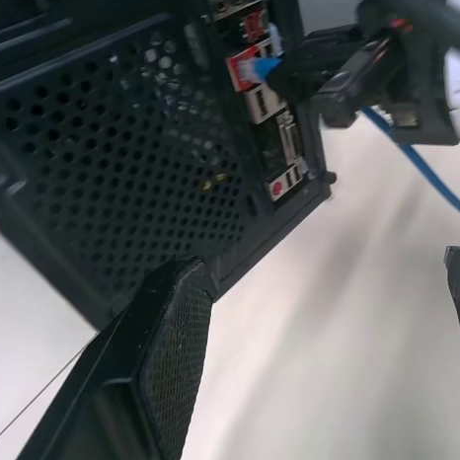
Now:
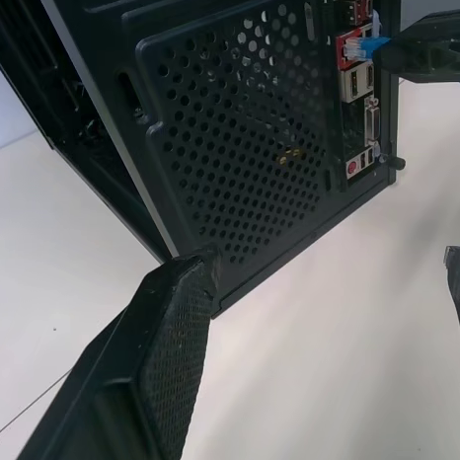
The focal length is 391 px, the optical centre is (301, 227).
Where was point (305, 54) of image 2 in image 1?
[195, 82]
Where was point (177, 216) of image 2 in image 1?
[69, 276]
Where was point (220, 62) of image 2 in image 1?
[88, 105]
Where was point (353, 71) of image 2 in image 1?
[258, 90]
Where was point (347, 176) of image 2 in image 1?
[273, 198]
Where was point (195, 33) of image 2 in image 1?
[46, 77]
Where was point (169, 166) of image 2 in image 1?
[45, 225]
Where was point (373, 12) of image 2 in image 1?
[270, 26]
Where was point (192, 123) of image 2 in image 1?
[65, 176]
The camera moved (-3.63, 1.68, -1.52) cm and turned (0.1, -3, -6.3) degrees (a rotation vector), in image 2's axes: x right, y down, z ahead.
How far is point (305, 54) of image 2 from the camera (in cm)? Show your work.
Same point in image 1: (195, 82)
Lens distortion: small
Corrected for the turn = (195, 82) rotated by (-0.1, 3, 6.3) degrees = (233, 75)
Disparity in x = 233 - 305 = -72 px
Pixels from centre = 233 - 301 = -68 px
Depth = (focal length * move right - pixels from centre * move ahead) / disparity = (391 * (-3.63) - (-68) * (-1.52)) / (-72) = (-1419.33 - 103.36) / (-72) = -1522.69 / (-72) = 21.1 cm
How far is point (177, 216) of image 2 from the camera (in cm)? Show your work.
Same point in image 1: (69, 276)
Lens distortion: small
Corrected for the turn = (69, 276) rotated by (-0.1, 3, 6.3) degrees = (92, 251)
Disparity in x = 92 - 177 = -85 px
Pixels from centre = 92 - 301 = -209 px
Depth = (focal length * move right - pixels from centre * move ahead) / disparity = (391 * (-3.63) - (-209) * (-1.52)) / (-85) = (-1419.33 - 317.68) / (-85) = -1737.01 / (-85) = 20.4 cm
